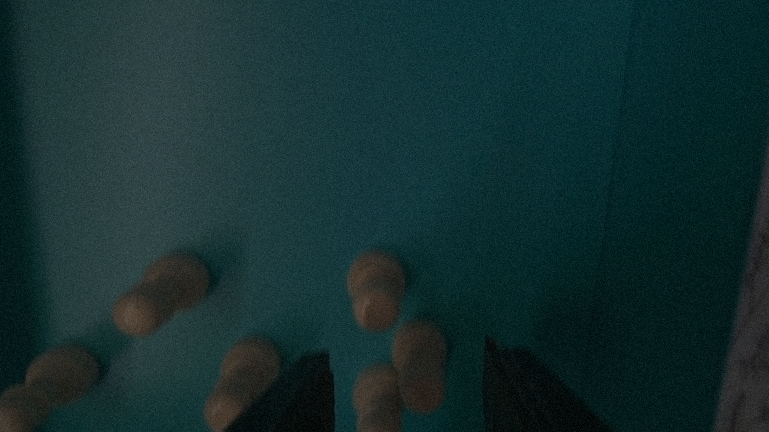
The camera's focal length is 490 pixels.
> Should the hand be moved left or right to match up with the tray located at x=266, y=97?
left
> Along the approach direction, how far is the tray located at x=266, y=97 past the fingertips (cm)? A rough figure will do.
6
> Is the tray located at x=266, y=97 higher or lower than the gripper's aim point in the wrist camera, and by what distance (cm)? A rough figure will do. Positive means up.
4
